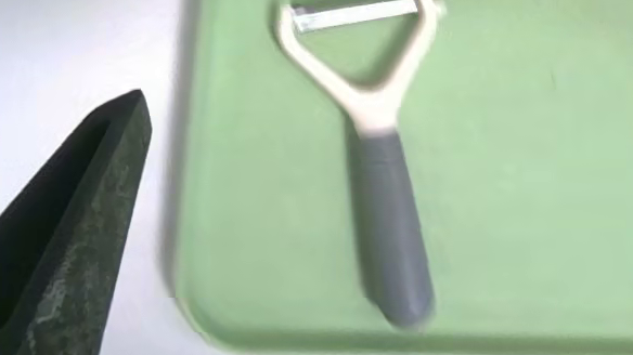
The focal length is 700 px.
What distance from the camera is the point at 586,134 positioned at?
319mm

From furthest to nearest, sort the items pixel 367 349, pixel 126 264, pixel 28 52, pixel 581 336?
1. pixel 581 336
2. pixel 367 349
3. pixel 126 264
4. pixel 28 52

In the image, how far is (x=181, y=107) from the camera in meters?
0.29

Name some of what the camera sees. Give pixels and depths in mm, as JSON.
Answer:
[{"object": "peeler", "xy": [371, 121], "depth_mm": 288}]

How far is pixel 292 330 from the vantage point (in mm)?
307

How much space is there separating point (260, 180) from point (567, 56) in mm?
149

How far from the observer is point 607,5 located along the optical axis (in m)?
0.31

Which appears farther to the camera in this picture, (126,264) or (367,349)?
(367,349)

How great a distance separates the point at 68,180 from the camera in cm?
9.9

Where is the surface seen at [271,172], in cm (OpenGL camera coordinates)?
(-1.8, 0.2, -29.5)

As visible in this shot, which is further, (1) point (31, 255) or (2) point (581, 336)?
(2) point (581, 336)

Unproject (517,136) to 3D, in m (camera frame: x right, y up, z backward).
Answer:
(0.092, 0.018, -0.313)

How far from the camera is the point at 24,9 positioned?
26.9 centimetres

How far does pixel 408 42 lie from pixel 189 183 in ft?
0.36

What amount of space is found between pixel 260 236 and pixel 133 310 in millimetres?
60

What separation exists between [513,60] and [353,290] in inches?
4.90

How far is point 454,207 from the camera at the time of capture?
0.31m

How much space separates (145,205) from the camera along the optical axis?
0.949ft
